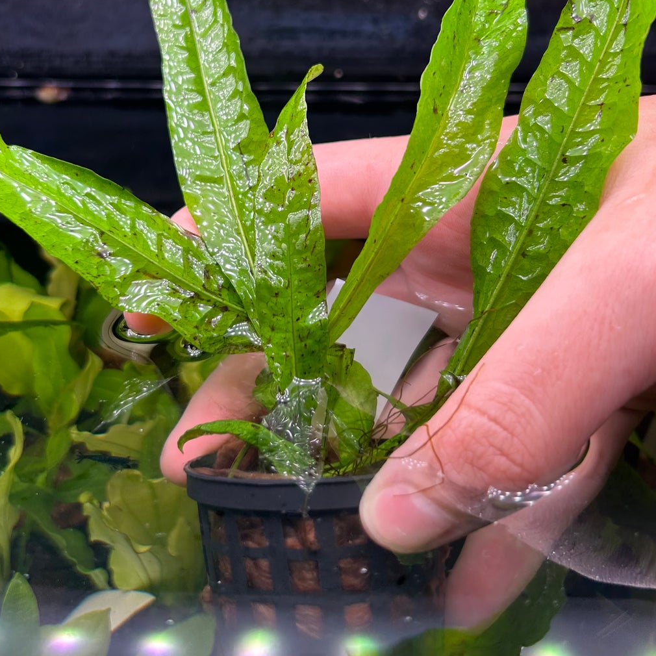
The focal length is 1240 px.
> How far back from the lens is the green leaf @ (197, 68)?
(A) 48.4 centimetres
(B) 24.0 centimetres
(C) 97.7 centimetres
B
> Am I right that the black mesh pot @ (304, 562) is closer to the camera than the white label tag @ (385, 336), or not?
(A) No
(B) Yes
B
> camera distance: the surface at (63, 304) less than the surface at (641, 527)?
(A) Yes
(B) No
B
